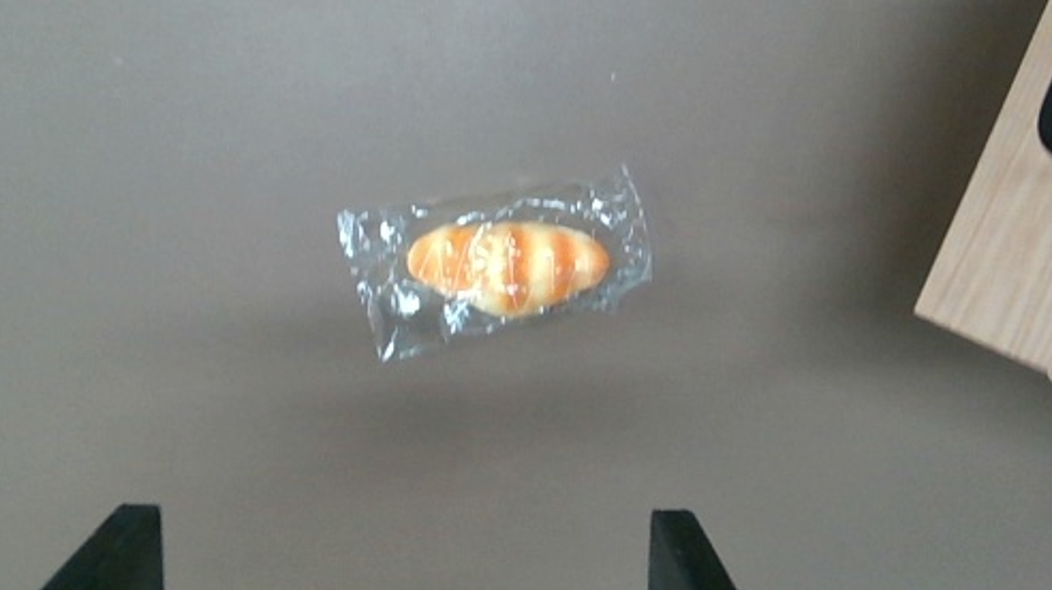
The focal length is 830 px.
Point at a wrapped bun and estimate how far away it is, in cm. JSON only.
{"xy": [503, 264], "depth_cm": 55.3}
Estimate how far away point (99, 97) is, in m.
0.555
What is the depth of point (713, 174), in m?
0.564
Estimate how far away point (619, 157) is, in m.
0.562
